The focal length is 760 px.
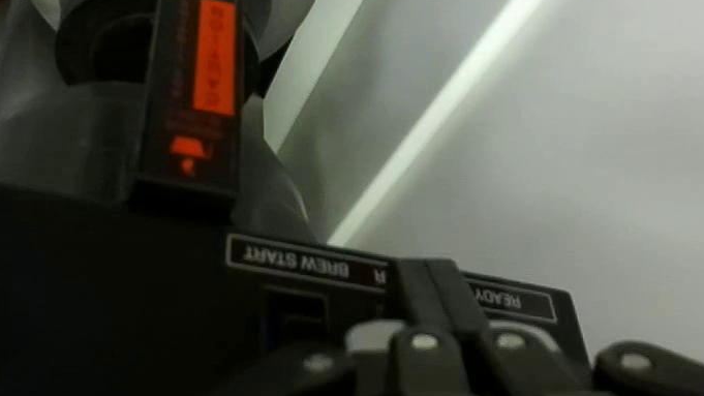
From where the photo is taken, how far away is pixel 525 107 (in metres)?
0.367

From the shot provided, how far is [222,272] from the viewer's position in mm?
167

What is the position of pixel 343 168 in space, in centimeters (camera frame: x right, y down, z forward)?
(-0.7, -2.1, 53.7)

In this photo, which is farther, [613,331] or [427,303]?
[613,331]

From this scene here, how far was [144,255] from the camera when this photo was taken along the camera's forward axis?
0.161 meters

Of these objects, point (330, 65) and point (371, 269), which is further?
point (330, 65)

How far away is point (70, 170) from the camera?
206mm

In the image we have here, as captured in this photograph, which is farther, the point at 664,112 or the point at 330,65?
the point at 330,65

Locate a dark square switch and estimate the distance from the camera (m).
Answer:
(295, 315), 0.168 m

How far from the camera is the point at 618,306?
295mm

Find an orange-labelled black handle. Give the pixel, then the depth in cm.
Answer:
[190,81], 18.9 cm

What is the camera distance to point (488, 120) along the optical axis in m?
0.394

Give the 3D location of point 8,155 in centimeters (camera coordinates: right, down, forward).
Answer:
(-10.2, -1.3, 21.8)

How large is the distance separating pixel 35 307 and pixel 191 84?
0.071 metres

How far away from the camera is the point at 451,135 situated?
42.6cm

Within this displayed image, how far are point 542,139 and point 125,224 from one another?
0.234 m

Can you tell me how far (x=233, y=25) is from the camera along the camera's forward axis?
205 mm

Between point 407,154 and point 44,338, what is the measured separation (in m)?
0.336

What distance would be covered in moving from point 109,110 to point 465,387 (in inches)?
6.35
